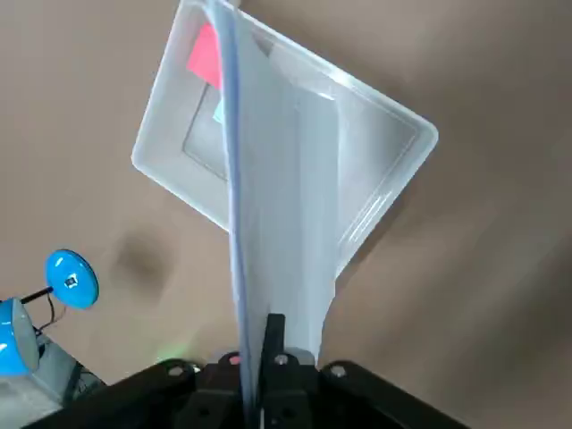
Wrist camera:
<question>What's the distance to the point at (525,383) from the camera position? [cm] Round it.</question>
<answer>Estimated at 49 centimetres.</answer>
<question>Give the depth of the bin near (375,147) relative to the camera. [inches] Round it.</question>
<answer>18 inches from the camera.</answer>
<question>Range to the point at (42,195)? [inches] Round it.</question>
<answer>Its depth is about 28 inches.</answer>
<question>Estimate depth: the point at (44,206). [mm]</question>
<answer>That's 711 millimetres.</answer>
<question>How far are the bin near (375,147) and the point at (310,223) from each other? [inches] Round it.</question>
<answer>Looks like 10 inches.</answer>
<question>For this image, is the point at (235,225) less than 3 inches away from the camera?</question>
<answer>no</answer>
